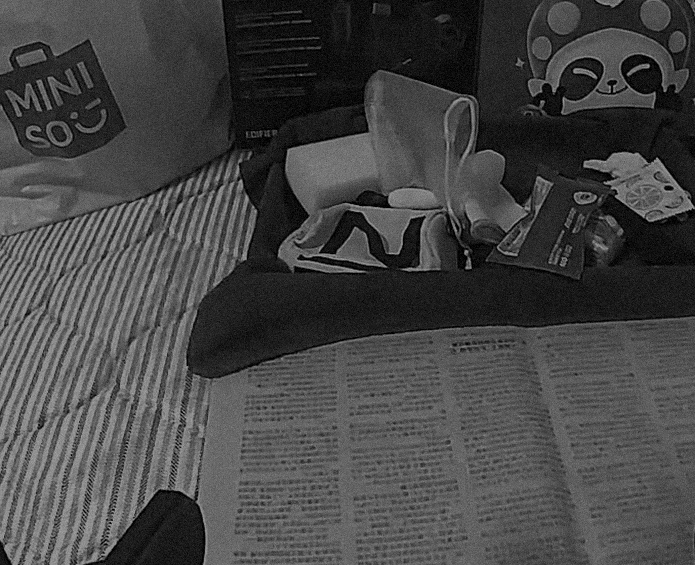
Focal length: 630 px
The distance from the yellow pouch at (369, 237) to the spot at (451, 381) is 111mm.
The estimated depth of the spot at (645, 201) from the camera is 444mm.
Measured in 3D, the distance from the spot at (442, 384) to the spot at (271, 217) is 162mm.
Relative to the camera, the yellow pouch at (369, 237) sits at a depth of 401mm.
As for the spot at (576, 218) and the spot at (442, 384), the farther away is the spot at (576, 218).
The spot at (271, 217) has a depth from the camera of 418mm.
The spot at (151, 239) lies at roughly 471mm from the camera.
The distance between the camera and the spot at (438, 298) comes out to 364mm.
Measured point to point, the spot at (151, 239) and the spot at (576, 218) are 313mm apart.
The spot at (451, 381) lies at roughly 343mm from the camera.
